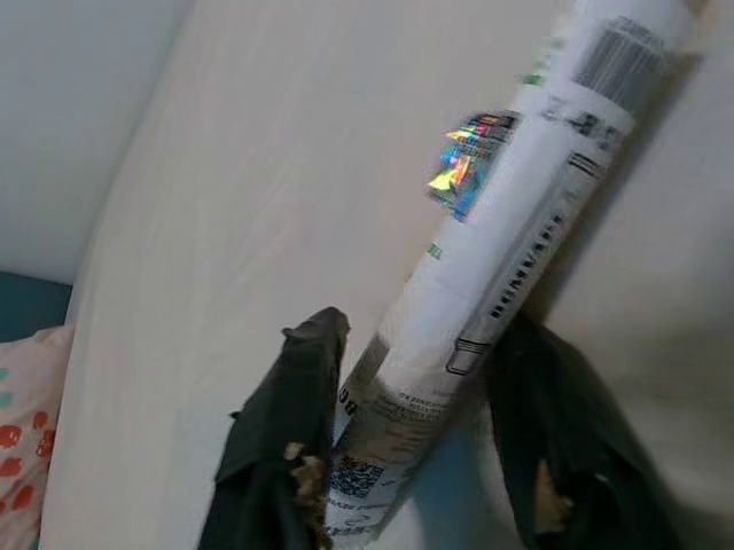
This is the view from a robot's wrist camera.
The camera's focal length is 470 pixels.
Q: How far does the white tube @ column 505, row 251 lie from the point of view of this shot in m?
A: 0.08
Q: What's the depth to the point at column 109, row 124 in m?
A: 0.88
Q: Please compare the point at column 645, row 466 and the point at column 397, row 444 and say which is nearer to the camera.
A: point at column 645, row 466
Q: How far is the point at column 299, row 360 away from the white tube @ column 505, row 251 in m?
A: 0.04
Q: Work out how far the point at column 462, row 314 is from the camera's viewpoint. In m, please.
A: 0.08
